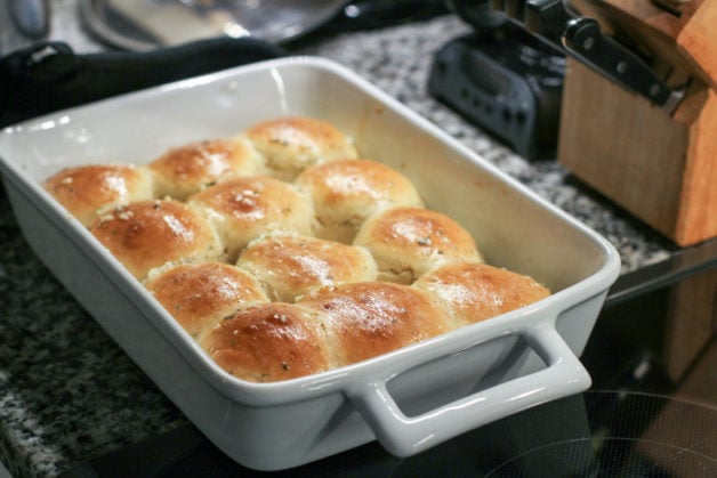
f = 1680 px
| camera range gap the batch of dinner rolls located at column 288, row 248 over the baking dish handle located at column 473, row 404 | 152 millimeters. |
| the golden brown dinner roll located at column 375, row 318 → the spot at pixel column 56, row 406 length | 209 millimeters. |
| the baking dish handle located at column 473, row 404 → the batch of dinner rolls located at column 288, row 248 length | 203 millimeters. |
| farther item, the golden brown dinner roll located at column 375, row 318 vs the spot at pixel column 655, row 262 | The spot at pixel column 655, row 262. |
